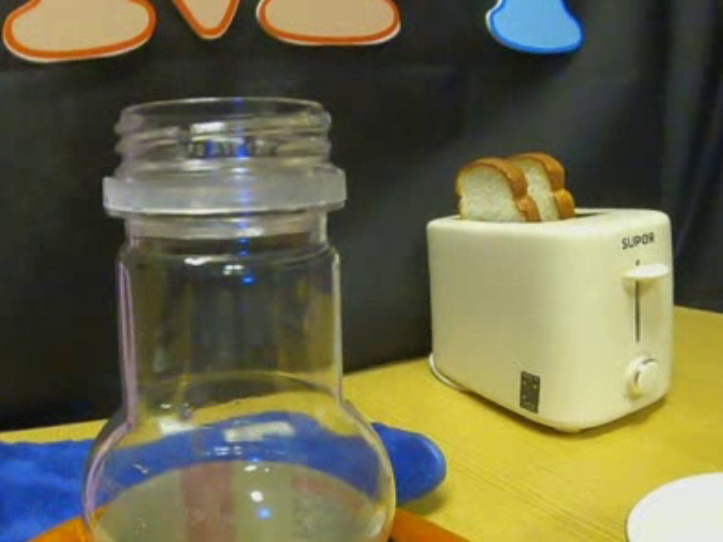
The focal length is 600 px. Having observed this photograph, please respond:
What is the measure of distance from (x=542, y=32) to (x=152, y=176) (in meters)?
0.751

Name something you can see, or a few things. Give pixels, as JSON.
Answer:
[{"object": "water bottle", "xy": [238, 460]}]

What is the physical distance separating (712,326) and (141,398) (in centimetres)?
76.0

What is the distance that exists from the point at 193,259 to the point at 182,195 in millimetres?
12

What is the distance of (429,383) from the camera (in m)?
0.600

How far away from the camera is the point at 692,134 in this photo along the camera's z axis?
0.848 m

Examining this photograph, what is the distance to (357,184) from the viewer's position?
614mm

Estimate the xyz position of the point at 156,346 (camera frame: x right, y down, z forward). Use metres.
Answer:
(-0.034, 0.015, 0.094)

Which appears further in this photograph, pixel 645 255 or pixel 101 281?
pixel 101 281

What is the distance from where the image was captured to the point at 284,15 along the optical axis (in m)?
0.516

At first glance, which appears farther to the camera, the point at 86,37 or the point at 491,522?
the point at 86,37

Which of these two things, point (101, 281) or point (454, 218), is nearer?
point (101, 281)

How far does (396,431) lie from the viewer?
384 mm

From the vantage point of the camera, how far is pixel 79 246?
0.489 metres

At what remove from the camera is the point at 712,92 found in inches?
34.14

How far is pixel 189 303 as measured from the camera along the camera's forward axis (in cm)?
9.1

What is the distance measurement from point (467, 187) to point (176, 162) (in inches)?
19.73

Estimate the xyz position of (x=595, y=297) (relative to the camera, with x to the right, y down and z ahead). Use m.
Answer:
(0.180, 0.024, 0.424)
